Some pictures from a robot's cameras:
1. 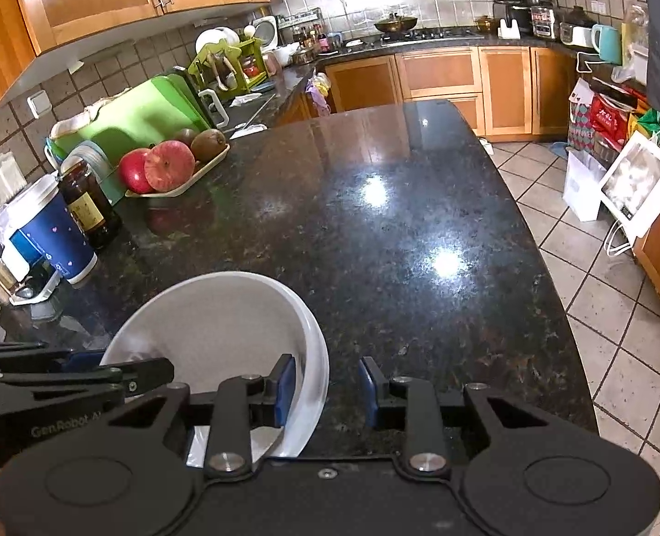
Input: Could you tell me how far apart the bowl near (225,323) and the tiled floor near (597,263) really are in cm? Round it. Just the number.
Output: 181
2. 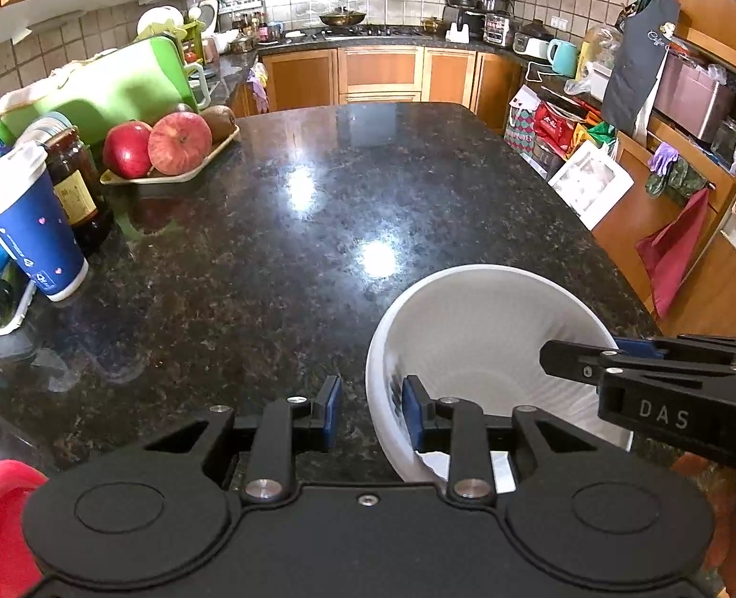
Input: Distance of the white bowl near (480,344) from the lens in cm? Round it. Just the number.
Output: 19
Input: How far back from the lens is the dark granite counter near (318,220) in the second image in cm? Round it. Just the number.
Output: 32
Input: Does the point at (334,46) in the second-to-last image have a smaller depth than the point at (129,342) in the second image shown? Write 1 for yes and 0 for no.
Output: 0
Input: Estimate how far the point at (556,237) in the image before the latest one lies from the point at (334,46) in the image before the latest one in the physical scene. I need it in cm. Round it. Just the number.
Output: 208
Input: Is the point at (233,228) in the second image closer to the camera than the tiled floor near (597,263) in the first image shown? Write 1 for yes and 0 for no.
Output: 1
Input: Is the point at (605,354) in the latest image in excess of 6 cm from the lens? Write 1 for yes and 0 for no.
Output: 1
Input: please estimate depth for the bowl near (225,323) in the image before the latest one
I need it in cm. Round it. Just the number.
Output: 18
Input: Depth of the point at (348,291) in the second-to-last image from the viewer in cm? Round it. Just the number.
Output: 25
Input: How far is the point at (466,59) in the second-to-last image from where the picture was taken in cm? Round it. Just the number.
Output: 193
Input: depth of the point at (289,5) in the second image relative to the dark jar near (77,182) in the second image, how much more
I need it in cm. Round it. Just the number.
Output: 174
